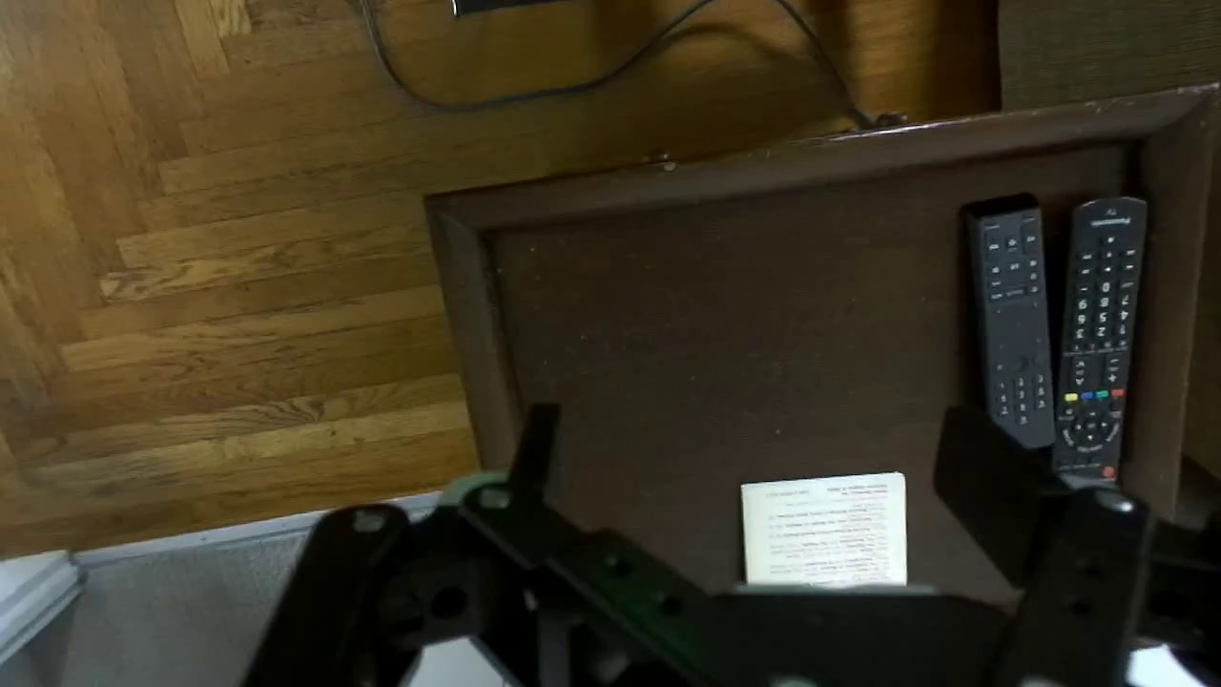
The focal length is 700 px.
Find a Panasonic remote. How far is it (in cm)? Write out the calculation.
Pixel: (1100, 314)
Endpoints: (1062, 335), (1133, 342)
Size in pixels = sqrt((1133 - 1062)**2 + (342 - 335)**2) = 71 px
Physical size ~ 4.8 cm
Distance from the camera = focal length * physical size / size in pixels = 700 * 4.8 / 71 = 47.3 cm
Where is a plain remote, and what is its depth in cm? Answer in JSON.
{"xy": [1017, 314], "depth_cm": 47.8}
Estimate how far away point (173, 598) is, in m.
1.331
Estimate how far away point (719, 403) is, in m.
0.519
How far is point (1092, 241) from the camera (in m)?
0.460
